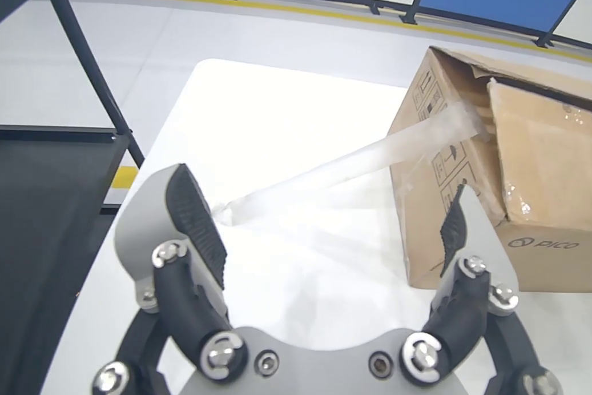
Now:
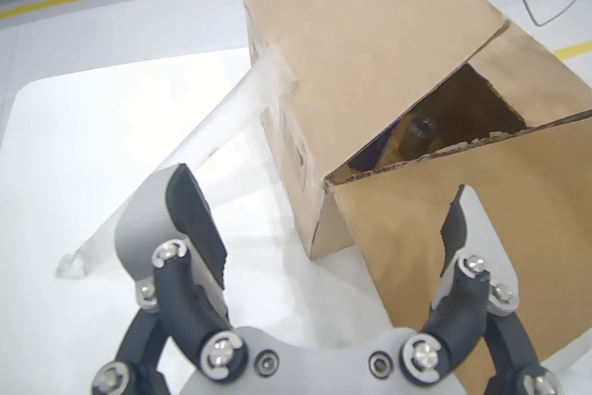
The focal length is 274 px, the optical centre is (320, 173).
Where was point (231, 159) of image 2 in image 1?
[356, 173]
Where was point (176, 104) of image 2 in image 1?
[319, 113]
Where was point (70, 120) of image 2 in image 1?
[235, 98]
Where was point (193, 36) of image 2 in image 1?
[307, 60]
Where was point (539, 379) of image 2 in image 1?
on the gripper
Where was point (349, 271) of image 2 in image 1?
hidden
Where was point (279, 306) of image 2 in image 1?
[375, 317]
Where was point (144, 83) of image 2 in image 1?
[297, 88]
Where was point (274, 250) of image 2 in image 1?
[380, 264]
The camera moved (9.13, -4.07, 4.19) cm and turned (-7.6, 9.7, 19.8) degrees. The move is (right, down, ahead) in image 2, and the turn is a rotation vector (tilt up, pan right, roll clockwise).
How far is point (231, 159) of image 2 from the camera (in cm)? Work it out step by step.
Same point in image 1: (356, 173)
Lens distortion: small
With the camera's turn undone = (356, 173) rotated by (7.6, -9.7, -19.8) degrees = (302, 133)
Parallax in x = 302 - 231 = 71 px
Pixels from centre = 302 - 320 = -18 px
Depth = (focal length × move right - pixels from centre × move ahead) / parallax = (274 × 9.13 - (-18) × 4.19) / 71 = (2501.62 - (-75.42)) / 71 = 2577.04 / 71 = 36.3 cm
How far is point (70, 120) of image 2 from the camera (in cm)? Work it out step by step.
Same point in image 1: (235, 98)
Lens distortion: too large to triangulate
Depth ≈ 36.3 cm
